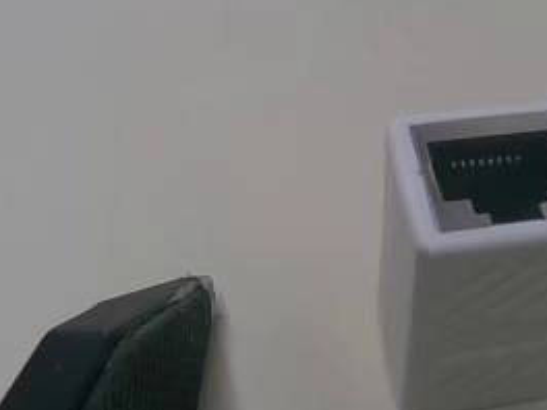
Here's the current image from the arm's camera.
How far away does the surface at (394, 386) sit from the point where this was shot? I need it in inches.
3.7 in.
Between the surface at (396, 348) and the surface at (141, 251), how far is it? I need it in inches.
1.6 in.
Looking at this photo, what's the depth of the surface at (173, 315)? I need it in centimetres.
9.0 cm.
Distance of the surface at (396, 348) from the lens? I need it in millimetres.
87 mm.
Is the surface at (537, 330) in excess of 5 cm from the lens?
Yes.
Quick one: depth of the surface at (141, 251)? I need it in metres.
0.112 m.
